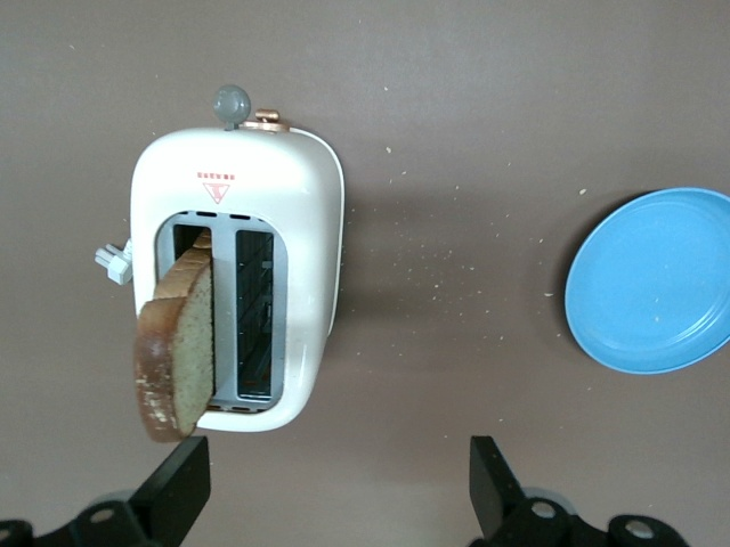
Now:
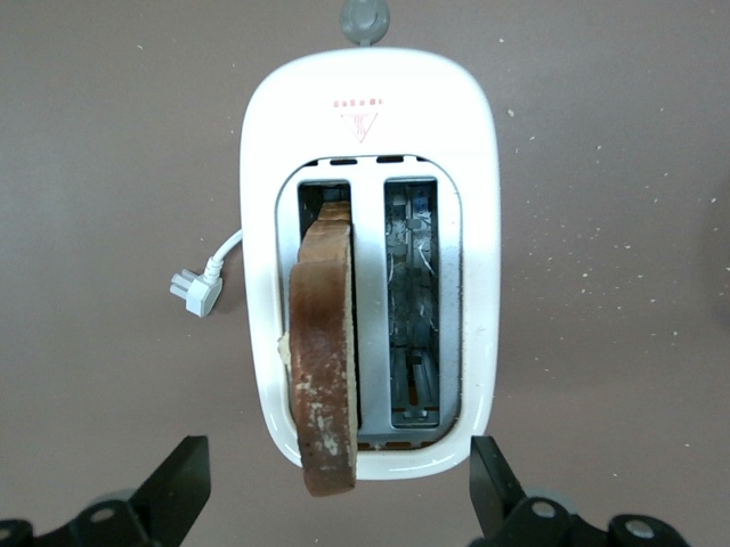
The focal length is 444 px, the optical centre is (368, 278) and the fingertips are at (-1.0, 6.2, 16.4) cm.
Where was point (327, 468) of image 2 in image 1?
[160, 428]
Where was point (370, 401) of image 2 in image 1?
[222, 378]
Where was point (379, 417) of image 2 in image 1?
[228, 389]
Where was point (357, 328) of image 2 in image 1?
[214, 329]
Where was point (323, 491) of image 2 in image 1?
[161, 440]
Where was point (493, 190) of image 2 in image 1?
[313, 245]
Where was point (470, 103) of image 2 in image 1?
[299, 184]
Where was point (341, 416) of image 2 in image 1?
[166, 400]
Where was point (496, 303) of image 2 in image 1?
[313, 322]
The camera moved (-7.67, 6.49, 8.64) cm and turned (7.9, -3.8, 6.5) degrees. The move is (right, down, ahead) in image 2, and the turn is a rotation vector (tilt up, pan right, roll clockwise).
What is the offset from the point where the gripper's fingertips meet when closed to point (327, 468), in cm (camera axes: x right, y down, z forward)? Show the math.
In image 1: (160, 428)
Lens distortion: small
Without the rotation = (160, 428) rotated by (-7.9, 3.8, -6.5) degrees = (206, 517)
Disparity in x = 206 - 327 = -121 px
Pixels from centre = 206 - 368 = -162 px
Depth = (focal length * move right - pixels from centre * move ahead) / disparity = (444 * (-7.67) - (-162) * 8.64) / (-121) = (-3405.48 - (-1399.68)) / (-121) = -2005.8 / (-121) = 16.6 cm
Right of the camera = (x - centre x) * depth / focal length = (327 - 368) * 16.6 / 444 = -1.5 cm
Down from the camera = (y - centre y) * depth / focal length = (468 - 278) * 16.6 / 444 = 7.1 cm
From the fingertips = (right, down, depth) - fingertips = (-1.5, 7.1, 16.6) - (-1.0, 6.2, 16.4) = (-0.5, 0.9, 0.2) cm
Between the fingers? yes
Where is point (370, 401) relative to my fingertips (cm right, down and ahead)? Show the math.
In image 1: (222, 378)
Lens distortion: small
Without the rotation = (222, 378) rotated by (-7.9, 3.8, -6.5) degrees = (264, 457)
Disparity in x = 264 - 370 = -106 px
Pixels from centre = 264 - 368 = -104 px
Depth = (focal length * move right - pixels from centre * move ahead) / disparity = (444 * (-7.67) - (-104) * 8.64) / (-106) = (-3405.48 - (-898.56)) / (-106) = -2506.92 / (-106) = 23.7 cm
Right of the camera = (x - centre x) * depth / focal length = (370 - 368) * 23.7 / 444 = 0.1 cm
Down from the camera = (y - centre y) * depth / focal length = (401 - 278) * 23.7 / 444 = 6.6 cm
From the fingertips = (right, down, depth) - fingertips = (0.1, 6.6, 23.7) - (-1.0, 6.2, 16.4) = (1.1, 0.4, 7.3) cm
Between the fingers? no
